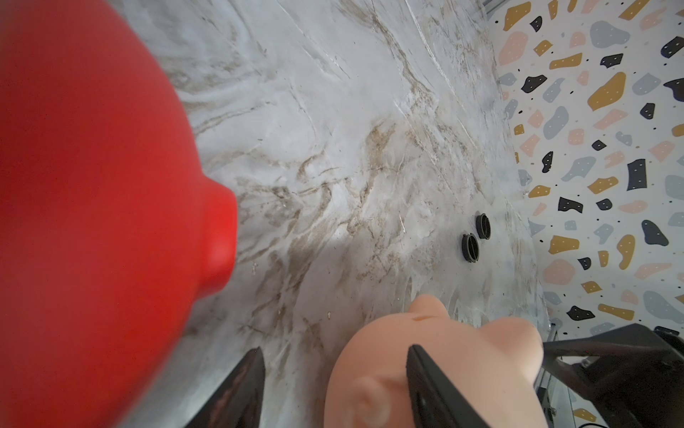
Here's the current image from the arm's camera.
camera range to the spot at pixel [287, 180] = 0.151 meters
the spot at pixel [529, 82] depth from viewpoint = 0.547 meters
the spot at pixel [529, 82] to the spot at pixel [596, 190] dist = 0.260 meters
the spot at pixel [470, 264] depth value = 0.311 meters
camera depth of the spot at pixel [483, 210] = 0.369 meters
the spot at pixel [304, 151] distance from lens = 0.163 meters
measured depth of the spot at pixel [281, 145] = 0.153 meters
